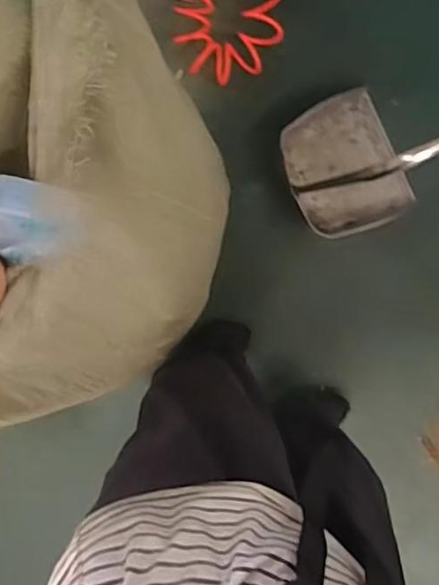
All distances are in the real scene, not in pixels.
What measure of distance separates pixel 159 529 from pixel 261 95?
985 millimetres

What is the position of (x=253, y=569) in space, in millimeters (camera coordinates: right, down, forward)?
(23, 190, 419)

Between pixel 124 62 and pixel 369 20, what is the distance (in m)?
1.311

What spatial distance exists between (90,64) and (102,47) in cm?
2.4

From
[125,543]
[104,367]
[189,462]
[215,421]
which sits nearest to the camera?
[125,543]

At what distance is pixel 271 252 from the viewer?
1302mm

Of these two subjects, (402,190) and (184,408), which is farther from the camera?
(402,190)

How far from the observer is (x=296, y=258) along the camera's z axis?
1297 mm

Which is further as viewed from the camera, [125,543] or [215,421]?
[215,421]

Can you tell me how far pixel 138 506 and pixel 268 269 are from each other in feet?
2.879

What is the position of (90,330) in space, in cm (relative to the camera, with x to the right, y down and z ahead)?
(-18.8, 5.2, 83.1)

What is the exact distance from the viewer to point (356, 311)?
1.334 metres

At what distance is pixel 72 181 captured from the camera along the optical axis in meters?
0.581

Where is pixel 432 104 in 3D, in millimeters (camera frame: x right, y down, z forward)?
(622, -552, 1631)

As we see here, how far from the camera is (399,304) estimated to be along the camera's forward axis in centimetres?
132.5

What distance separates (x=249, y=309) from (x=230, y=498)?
33.45 inches

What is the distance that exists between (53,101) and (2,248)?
0.170m

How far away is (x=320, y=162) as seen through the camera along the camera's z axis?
4.170ft

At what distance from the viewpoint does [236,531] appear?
45.2 centimetres

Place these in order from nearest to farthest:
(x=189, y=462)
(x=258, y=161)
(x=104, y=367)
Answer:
(x=189, y=462) < (x=104, y=367) < (x=258, y=161)

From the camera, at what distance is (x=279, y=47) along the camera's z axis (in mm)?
1217

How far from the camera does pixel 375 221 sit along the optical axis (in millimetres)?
1277
